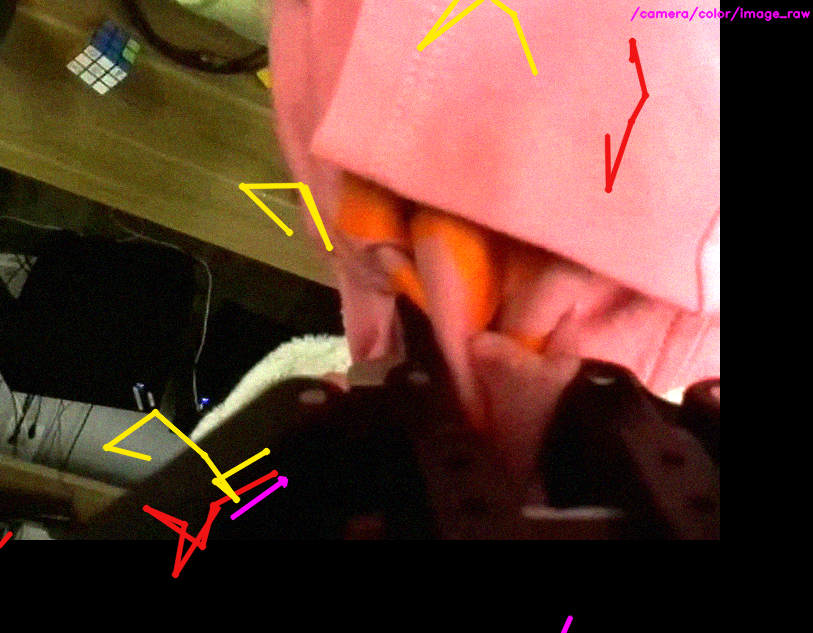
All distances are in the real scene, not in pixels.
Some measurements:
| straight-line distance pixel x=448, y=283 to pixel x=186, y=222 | 1.10 m |
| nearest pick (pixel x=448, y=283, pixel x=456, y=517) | pixel x=456, y=517 |
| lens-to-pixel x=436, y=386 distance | 0.13 m |
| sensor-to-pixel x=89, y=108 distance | 1.01 m |
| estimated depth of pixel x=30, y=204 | 2.45 m |
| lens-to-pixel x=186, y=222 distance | 1.20 m |
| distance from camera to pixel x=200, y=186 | 1.12 m |
